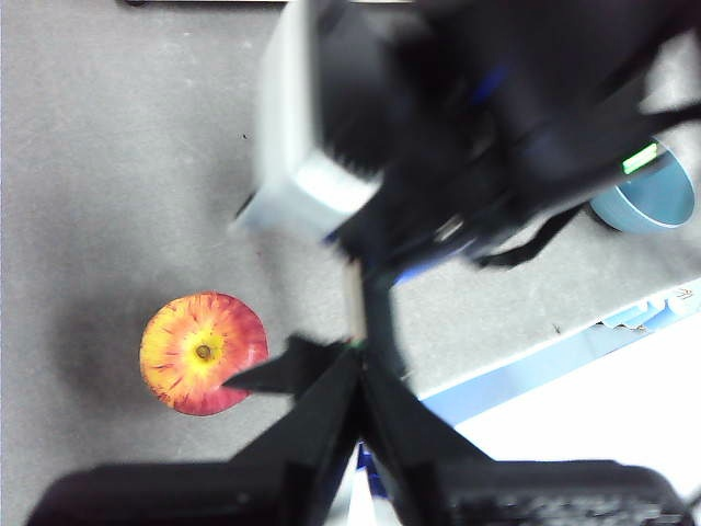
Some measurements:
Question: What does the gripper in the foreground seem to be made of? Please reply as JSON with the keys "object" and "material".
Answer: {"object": "gripper", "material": "mostly dark plastic or metal, hard to tell because it is blurry"}

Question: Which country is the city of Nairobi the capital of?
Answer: Nairobi is the capital of Kenya.

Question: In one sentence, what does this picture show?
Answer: It shows a close overhead view of an apple on a grey tabletop, with a dark gripper in front of the camera and a blue bowl off to the right.

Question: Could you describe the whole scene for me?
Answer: A red and yellow apple sits on a grey surface, seen from above. Dark, blurry robotic gripper parts and a white piece block much of the view, and a blue bowl is partly visible on the right. Beyond the slanted edge of the surface, the lower right is bright white.

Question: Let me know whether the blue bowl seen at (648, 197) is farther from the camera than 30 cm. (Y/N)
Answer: Y

